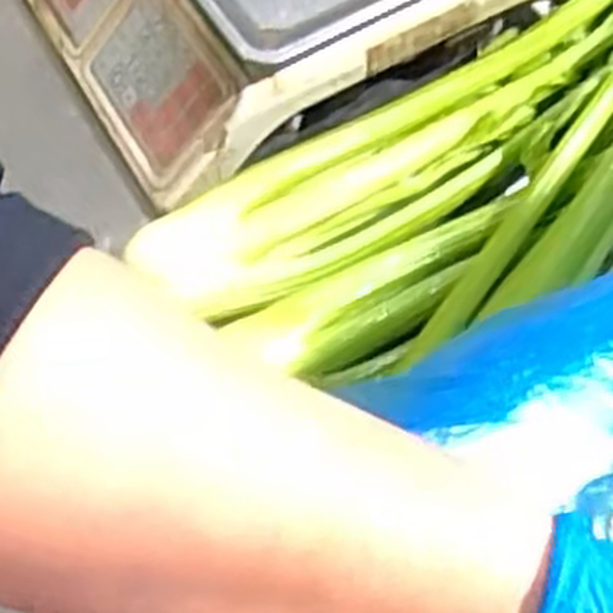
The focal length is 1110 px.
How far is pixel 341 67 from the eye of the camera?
0.66 m

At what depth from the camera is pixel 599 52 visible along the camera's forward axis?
0.71m

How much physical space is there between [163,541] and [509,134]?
0.50 m

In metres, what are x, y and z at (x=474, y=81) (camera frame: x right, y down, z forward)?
(0.103, -0.139, 0.689)

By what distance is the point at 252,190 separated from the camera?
63.9 cm

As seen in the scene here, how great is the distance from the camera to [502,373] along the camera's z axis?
1.115 feet

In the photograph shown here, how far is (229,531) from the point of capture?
245 millimetres

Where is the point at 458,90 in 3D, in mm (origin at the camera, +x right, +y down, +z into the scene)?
(93, -133, 683)

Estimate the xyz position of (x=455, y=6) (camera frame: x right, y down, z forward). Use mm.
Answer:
(90, -182, 672)

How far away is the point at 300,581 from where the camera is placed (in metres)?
0.25

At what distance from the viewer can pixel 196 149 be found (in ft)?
2.14

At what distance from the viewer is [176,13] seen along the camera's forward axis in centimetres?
66.4

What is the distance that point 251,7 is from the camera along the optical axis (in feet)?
2.08

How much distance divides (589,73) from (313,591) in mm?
528

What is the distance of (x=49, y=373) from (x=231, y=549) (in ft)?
0.18
